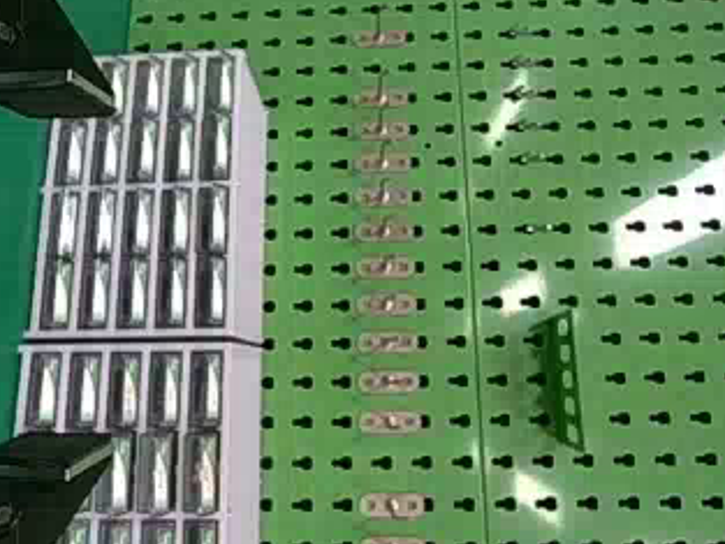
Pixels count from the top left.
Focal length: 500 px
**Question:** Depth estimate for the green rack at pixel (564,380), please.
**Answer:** Approximately 60.4 centimeters.

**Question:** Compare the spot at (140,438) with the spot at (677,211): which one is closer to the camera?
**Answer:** The spot at (140,438).

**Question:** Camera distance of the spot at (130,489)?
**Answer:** 46.7 centimeters.

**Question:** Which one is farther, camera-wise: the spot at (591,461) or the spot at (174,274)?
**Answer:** The spot at (591,461) is the more distant one.

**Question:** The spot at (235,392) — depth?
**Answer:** It's 51.6 centimeters away.

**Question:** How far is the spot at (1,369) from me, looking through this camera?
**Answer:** 47.6 centimeters, roughly.

